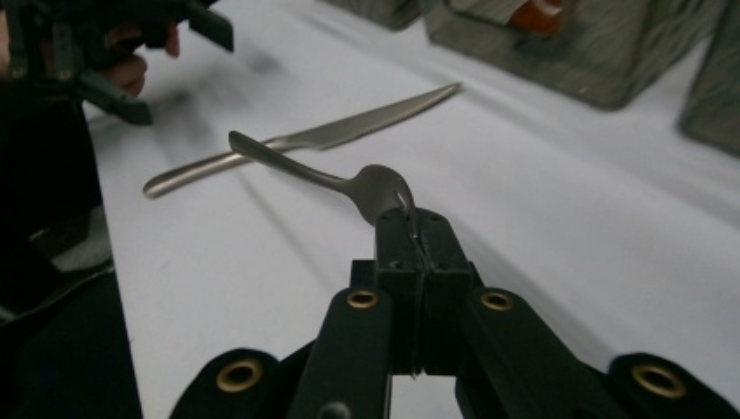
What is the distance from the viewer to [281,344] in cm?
17.2

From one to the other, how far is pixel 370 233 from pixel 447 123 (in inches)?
3.28

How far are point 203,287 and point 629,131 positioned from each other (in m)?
0.232

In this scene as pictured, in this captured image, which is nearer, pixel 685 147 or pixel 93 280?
pixel 685 147

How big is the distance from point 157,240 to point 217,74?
194 millimetres

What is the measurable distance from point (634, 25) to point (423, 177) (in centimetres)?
11.2

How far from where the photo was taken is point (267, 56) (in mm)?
353

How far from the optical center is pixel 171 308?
0.206 meters

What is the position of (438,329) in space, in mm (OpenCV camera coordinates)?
(14, 23, 74)

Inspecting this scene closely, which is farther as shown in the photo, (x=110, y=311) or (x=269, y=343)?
(x=110, y=311)

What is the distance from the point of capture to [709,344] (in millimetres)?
123

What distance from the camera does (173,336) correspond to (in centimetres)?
19.5

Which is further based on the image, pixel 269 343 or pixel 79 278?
pixel 79 278

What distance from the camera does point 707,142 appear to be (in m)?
0.164

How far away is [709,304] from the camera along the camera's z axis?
0.423 ft

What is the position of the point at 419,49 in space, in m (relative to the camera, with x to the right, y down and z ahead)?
(0.037, -0.118, 0.280)

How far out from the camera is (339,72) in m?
0.296
